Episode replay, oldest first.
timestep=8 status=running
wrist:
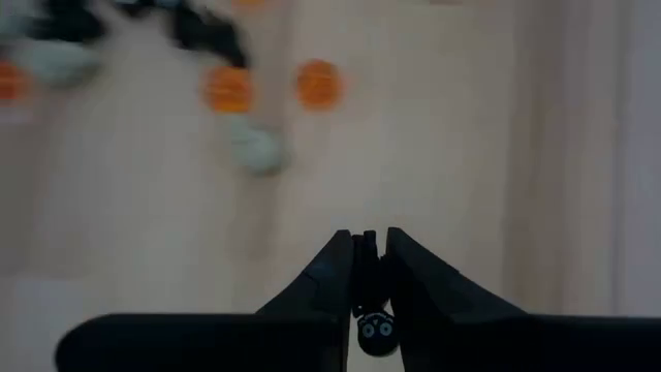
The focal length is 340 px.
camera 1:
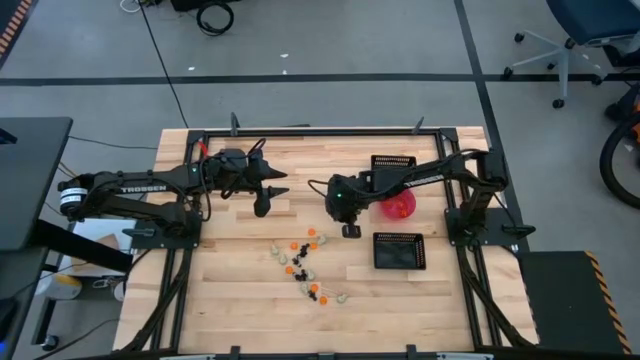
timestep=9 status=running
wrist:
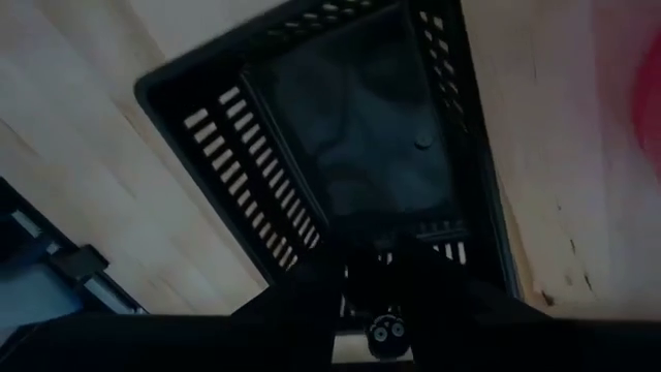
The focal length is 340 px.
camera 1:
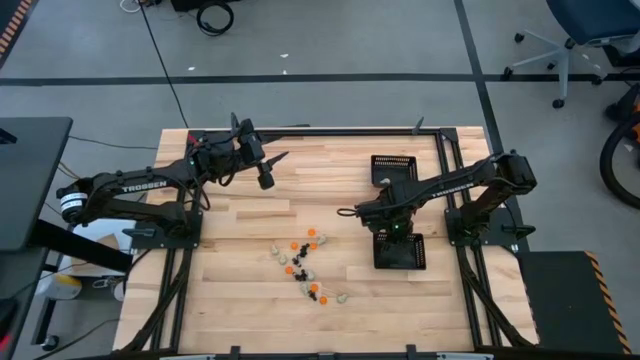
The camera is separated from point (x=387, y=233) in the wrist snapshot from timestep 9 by 20 centimeters.
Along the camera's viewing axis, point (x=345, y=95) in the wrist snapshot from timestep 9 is 16 centimeters out.
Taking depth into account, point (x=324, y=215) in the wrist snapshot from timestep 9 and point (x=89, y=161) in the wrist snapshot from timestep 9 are 16 centimeters apart.
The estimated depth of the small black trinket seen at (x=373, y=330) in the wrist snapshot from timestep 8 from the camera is 9 centimeters.
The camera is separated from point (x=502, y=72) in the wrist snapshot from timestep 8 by 17 centimeters.
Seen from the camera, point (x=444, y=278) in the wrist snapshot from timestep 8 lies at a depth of 7 centimeters.
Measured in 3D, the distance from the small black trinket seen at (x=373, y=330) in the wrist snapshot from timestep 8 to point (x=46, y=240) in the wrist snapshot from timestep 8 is 18 centimeters.
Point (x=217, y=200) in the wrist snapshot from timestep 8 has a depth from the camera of 17 centimeters.
